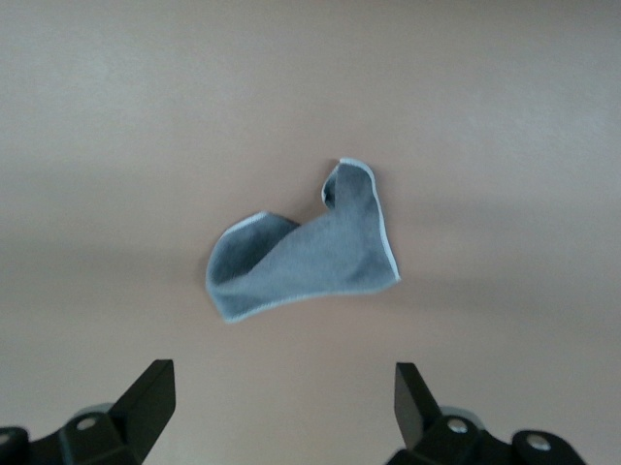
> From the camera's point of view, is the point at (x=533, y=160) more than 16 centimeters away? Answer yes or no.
yes
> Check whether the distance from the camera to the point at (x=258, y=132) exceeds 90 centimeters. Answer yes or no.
no
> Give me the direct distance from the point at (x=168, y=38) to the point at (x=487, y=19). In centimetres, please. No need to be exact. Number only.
30
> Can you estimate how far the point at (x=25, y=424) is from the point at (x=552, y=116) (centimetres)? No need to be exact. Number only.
70
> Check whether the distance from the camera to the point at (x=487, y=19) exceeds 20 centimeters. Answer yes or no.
yes
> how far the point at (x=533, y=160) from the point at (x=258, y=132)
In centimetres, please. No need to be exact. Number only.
28
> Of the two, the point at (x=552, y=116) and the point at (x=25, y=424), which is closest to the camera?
point at (x=552, y=116)
